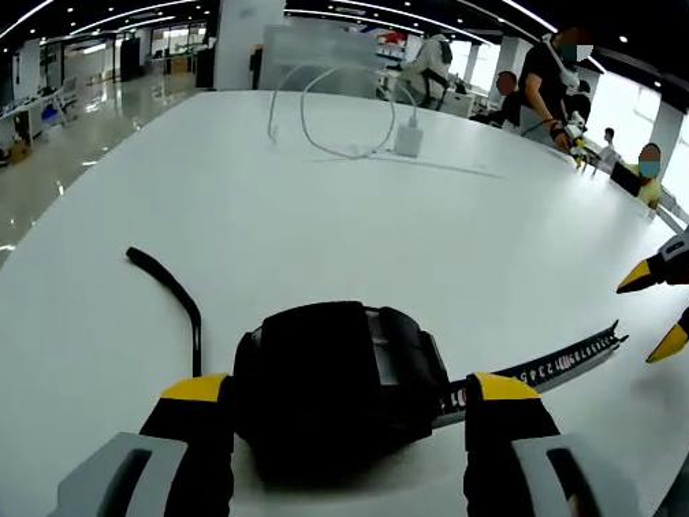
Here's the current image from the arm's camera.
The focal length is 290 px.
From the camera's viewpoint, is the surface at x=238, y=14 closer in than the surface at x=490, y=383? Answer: no
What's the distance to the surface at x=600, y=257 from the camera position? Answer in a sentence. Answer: In this image, the depth of the surface at x=600, y=257 is roughly 33.9 cm.
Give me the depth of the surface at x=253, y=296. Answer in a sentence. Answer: From the lens, the surface at x=253, y=296 is about 20.6 cm away.
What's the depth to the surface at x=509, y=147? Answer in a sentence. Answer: Relative to the camera, the surface at x=509, y=147 sits at a depth of 80.9 cm.
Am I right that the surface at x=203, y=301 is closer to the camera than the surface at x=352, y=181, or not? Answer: yes
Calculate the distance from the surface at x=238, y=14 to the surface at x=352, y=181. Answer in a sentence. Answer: Taking depth into account, the surface at x=238, y=14 and the surface at x=352, y=181 are 533.5 cm apart.
